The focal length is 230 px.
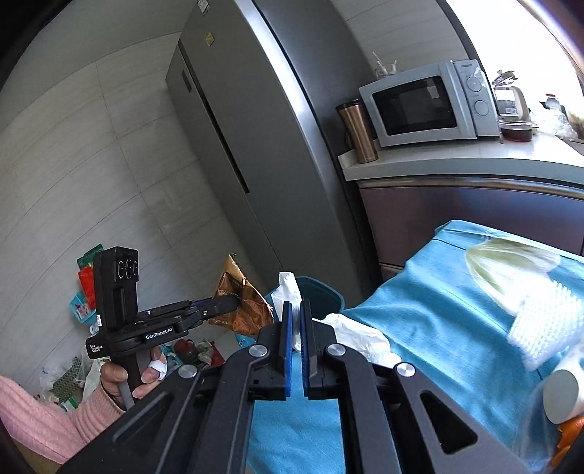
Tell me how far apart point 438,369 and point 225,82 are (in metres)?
1.003

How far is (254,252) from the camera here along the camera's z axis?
4.817 feet

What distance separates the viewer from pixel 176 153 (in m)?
1.205

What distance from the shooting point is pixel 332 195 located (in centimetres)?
68.8

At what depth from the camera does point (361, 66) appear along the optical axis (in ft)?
2.407

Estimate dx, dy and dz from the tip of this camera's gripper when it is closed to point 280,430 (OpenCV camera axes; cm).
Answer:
(-1.4, 14.3, 4.4)

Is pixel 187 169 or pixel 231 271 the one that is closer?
pixel 231 271

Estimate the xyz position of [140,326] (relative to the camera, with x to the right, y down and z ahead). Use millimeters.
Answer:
(-141, 68, 163)

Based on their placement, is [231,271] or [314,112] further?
[314,112]

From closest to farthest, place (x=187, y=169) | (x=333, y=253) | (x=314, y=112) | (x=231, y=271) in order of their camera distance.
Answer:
(x=231, y=271) < (x=314, y=112) < (x=333, y=253) < (x=187, y=169)

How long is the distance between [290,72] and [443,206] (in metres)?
0.601

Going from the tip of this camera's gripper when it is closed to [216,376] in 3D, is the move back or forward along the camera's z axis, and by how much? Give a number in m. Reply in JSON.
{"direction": "back", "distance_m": 0.059}

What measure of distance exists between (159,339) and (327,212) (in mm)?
643

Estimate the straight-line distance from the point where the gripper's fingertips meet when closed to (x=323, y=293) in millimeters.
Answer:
331

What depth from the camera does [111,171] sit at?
96.7cm

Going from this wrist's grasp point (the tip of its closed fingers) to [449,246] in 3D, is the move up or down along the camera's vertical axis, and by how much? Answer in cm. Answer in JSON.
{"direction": "up", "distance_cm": 4.6}

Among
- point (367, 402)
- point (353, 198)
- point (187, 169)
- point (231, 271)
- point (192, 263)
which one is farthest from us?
point (192, 263)

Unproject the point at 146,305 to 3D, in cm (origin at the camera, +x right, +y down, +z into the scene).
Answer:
(-95.6, 34.2, 120.8)

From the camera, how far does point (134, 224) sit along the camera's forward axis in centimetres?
111.7

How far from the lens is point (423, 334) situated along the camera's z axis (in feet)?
0.670

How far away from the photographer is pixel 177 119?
1155mm

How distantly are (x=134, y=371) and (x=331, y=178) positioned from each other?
2.258ft

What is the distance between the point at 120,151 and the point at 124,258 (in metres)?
1.350

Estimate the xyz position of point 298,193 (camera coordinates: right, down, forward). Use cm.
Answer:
(1.6, -21.0, 77.8)

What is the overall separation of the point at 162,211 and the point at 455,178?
145.9cm

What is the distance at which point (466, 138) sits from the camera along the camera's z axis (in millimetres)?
452

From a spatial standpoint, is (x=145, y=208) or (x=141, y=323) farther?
(x=145, y=208)
